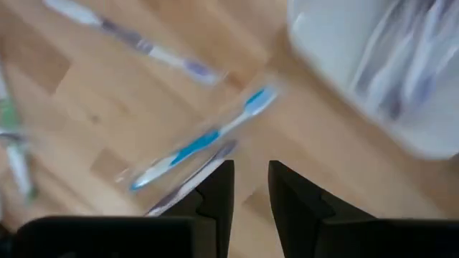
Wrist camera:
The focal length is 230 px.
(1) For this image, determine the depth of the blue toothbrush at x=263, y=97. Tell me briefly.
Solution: Depth: 22.2 centimetres.
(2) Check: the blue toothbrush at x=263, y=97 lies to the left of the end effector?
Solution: nope
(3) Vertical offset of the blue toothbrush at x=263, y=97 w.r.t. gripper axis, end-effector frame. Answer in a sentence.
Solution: That's 0.6 centimetres up, gripper frame.
